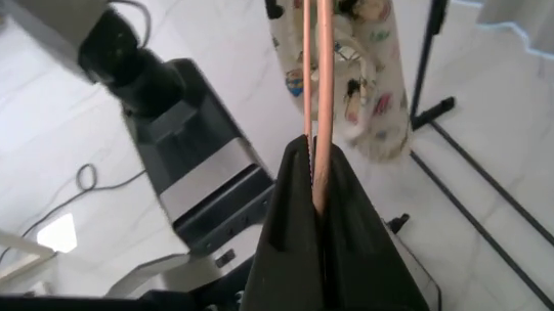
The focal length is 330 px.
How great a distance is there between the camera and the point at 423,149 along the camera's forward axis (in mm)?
1189

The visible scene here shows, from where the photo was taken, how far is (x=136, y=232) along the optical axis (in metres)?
1.250

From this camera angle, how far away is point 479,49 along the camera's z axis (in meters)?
1.333

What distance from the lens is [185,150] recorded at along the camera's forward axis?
48.3 cm

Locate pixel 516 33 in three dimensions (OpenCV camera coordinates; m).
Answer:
(0.986, -0.504, 1.322)

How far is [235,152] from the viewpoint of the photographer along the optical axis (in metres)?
0.452

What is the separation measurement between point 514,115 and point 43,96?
2.220 metres

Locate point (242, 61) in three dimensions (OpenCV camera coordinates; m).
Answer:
(-0.167, -0.447, 1.578)

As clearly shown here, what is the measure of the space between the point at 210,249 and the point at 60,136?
151.8cm

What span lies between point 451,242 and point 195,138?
0.909m

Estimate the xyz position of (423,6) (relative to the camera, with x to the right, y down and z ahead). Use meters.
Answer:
(0.678, -0.691, 1.505)

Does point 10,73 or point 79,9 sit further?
point 10,73

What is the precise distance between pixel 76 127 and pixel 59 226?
0.502 meters

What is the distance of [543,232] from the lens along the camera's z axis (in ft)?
3.184

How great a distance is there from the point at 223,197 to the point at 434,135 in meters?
1.016

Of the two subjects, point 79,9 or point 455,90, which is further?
point 455,90

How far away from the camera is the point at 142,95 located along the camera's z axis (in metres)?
0.476

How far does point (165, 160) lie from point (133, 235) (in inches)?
35.51

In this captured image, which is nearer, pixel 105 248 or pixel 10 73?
pixel 105 248

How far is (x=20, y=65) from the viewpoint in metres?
1.980

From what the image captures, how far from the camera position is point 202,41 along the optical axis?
171.1 cm

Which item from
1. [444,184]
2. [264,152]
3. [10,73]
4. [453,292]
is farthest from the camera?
[10,73]

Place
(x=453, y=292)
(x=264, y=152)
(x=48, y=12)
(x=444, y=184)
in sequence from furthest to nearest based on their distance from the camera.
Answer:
1. (x=264, y=152)
2. (x=444, y=184)
3. (x=453, y=292)
4. (x=48, y=12)
